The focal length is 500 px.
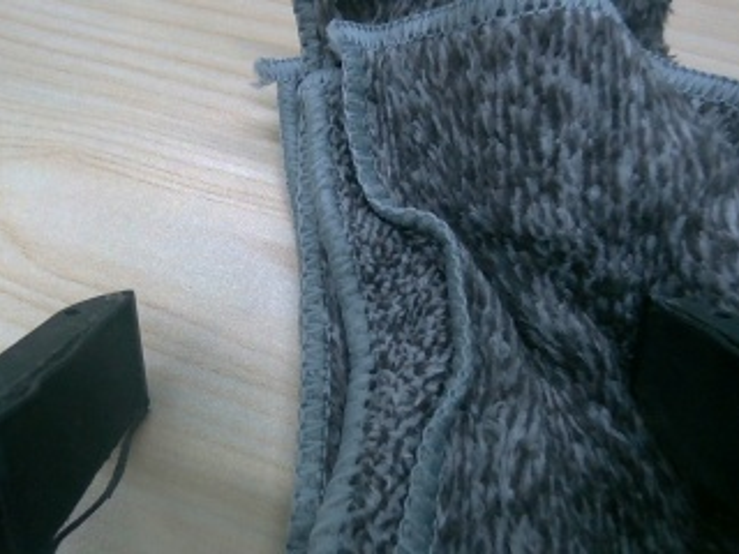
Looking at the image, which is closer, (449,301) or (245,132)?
(449,301)

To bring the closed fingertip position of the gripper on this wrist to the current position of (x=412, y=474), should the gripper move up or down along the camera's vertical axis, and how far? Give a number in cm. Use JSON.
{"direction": "down", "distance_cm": 2.3}

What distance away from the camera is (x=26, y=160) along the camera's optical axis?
116 millimetres

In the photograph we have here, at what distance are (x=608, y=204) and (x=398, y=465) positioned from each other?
0.181 ft

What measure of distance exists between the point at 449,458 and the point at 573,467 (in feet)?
0.066

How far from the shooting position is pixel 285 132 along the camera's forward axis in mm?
114

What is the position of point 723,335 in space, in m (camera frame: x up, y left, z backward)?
(-0.008, -0.048, -0.070)

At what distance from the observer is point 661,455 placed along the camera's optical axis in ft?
0.266

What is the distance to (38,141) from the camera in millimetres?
119

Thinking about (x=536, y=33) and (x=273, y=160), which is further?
(x=273, y=160)

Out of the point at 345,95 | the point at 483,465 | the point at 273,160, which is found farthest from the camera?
the point at 273,160

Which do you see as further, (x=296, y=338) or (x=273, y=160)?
(x=273, y=160)

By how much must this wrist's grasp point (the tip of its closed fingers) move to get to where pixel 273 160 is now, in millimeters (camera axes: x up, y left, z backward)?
(36, 26, -12)

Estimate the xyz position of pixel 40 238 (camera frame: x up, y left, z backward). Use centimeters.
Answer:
(0.8, 7.3, -10.7)

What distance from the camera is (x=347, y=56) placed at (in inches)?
3.99

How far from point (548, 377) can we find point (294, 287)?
5.2 cm

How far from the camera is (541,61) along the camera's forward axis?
88 mm

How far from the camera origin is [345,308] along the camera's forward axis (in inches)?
3.57

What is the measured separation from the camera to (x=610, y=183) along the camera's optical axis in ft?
0.284

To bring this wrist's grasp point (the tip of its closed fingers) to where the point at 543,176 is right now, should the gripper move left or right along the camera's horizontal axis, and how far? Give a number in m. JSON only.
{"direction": "right", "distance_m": 0.029}

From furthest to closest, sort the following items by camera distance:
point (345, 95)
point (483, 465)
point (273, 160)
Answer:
point (273, 160)
point (345, 95)
point (483, 465)

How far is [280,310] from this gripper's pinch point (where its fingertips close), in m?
0.022

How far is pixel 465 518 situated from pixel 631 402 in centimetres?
3.4

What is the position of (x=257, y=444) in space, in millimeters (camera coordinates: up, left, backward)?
(-31, 21, -92)

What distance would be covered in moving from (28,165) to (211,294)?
58 millimetres

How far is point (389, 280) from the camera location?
0.309 feet

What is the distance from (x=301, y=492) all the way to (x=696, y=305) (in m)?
0.067
